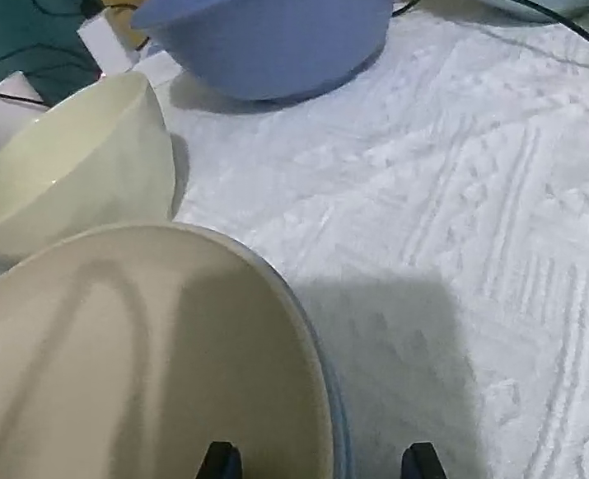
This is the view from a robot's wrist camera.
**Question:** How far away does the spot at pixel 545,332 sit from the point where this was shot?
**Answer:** 13.1 cm

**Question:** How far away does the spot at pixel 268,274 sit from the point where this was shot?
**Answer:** 13.2 cm

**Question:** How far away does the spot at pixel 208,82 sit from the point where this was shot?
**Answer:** 27.6 cm

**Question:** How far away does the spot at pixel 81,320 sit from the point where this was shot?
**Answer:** 17.5 cm

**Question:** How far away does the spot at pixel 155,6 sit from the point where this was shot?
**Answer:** 29.5 cm

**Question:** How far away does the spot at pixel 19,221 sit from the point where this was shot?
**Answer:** 17.6 cm

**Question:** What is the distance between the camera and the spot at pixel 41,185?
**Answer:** 26.5 cm

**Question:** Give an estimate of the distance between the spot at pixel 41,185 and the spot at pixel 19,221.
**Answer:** 10.0 cm

